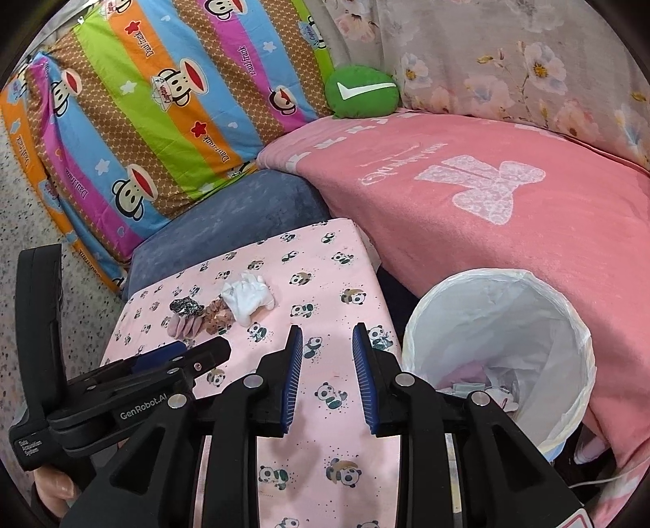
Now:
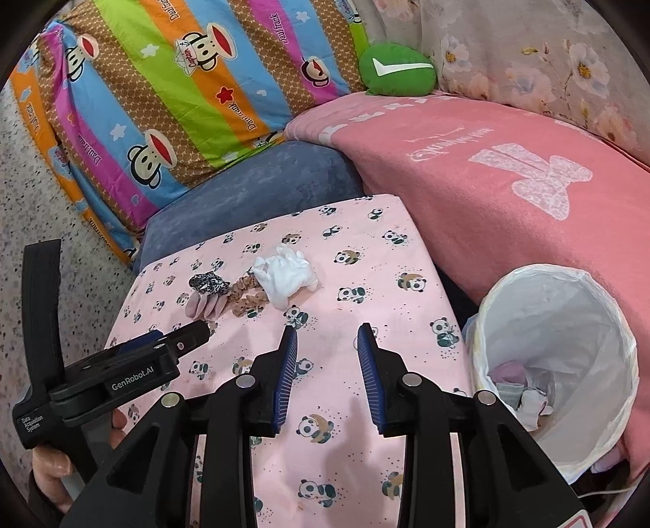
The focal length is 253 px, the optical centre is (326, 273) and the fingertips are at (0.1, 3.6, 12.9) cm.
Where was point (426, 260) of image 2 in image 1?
[369, 276]
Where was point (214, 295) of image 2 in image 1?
[191, 317]
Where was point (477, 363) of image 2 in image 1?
[404, 363]
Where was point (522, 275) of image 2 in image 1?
[456, 282]
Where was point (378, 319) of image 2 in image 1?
[322, 330]
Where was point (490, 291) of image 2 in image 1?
[422, 300]
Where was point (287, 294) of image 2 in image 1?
[248, 313]
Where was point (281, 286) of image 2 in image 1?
[243, 306]
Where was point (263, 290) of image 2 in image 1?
[230, 310]
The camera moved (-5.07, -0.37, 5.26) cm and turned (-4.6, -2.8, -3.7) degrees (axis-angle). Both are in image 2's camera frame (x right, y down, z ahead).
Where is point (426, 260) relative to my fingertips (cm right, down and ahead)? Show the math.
Same point in image 1: (369, 276)
Lens distortion: too large to triangulate
Depth by eye: about 31.4 cm
Right of the camera: about 13.2 cm
Down from the camera: about -1.8 cm
From the fingertips = (right, down, depth) - fingertips = (13.2, -1.8, 31.4) - (0.1, 3.6, 12.9) = (13.1, -5.4, 18.5) cm
Between the fingers? no
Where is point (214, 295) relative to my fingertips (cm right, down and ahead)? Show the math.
Same point in image 1: (191, 317)
Lens distortion: too large to triangulate
Depth by eye: about 33.9 cm
Right of the camera: about -16.3 cm
Down from the camera: about 3.2 cm
From the fingertips = (right, down, depth) - fingertips = (-16.3, 3.2, 33.9) - (0.1, 3.6, 12.9) = (-16.4, -0.4, 21.0) cm
Between the fingers? no
